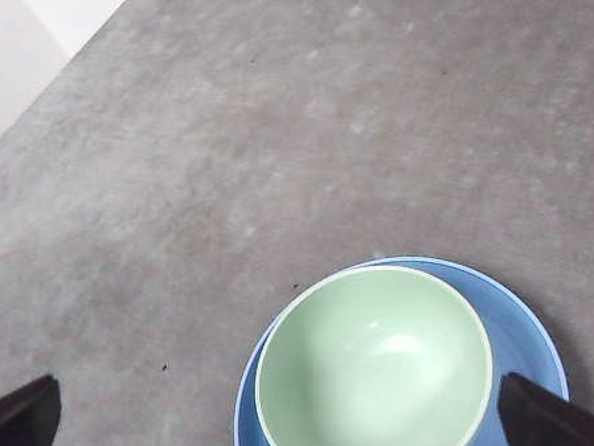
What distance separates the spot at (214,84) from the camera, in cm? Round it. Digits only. 67
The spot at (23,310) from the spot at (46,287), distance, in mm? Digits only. 30
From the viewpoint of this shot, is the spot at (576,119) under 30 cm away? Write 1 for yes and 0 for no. 0
